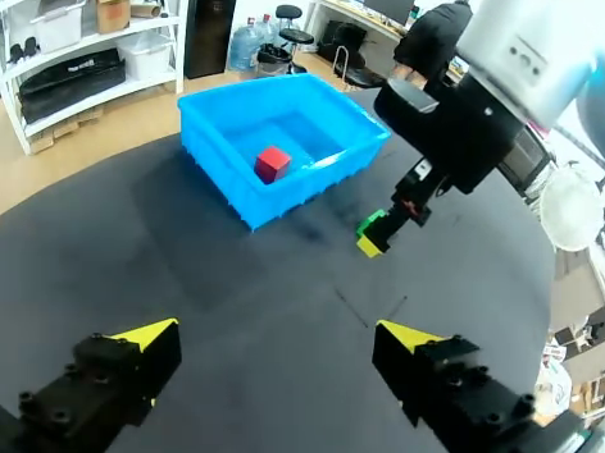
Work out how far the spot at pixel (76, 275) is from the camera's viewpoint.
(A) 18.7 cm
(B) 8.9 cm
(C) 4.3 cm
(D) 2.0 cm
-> A
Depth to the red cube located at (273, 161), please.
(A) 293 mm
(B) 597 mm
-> A
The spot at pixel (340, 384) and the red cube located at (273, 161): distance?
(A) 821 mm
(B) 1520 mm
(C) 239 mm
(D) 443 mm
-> C
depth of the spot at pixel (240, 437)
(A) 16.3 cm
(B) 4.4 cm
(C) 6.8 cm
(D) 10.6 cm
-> A
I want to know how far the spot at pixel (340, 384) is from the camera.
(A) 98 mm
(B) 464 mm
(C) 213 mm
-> C
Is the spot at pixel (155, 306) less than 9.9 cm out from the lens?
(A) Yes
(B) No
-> B
